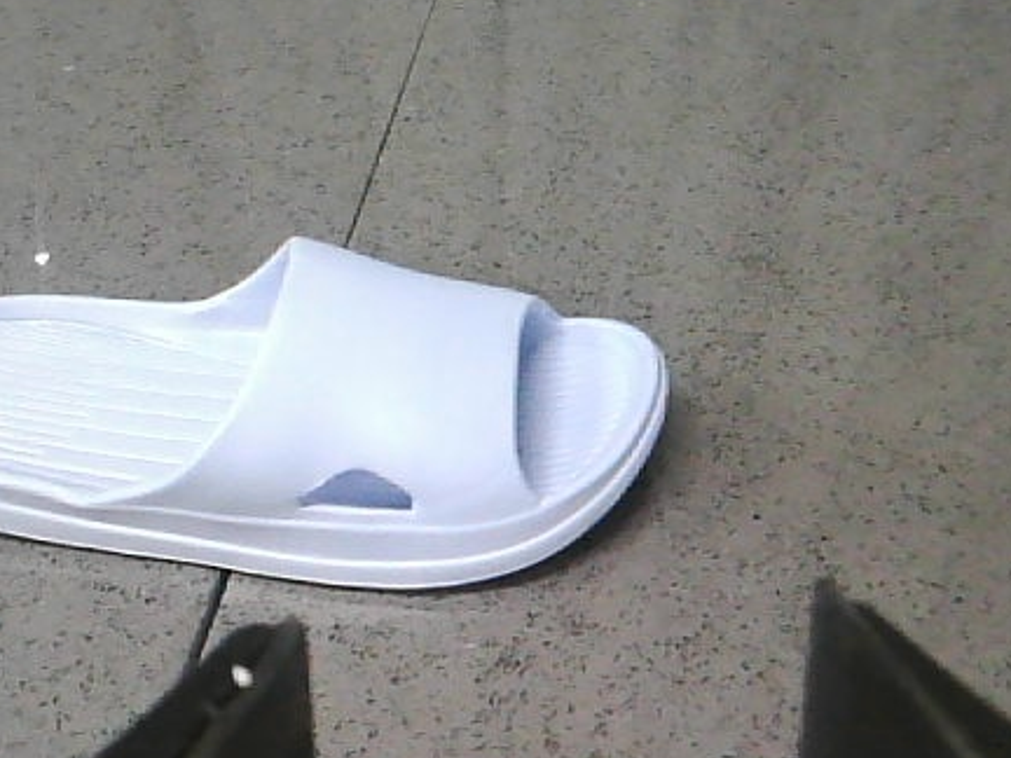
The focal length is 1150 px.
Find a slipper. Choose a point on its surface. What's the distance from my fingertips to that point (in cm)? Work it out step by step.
Where the fingertips would meet: pixel (560, 700), depth ≈ 11.7 cm
Slipper: pixel (359, 422), depth ≈ 31.8 cm
Ahead = object depth - fingertip depth = 31.8 - 11.7 = 20.1 cm
Right of the fingertips ≈ -5.0 cm
Down from the fingertips ≈ -2.1 cm
Distance = √(ahead² + right² + down²) = √(20.1² + (-5.0)² + (-2.1)²) = 20.8 cm
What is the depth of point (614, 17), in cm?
59.9
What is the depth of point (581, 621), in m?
0.326
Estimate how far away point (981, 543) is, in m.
0.351
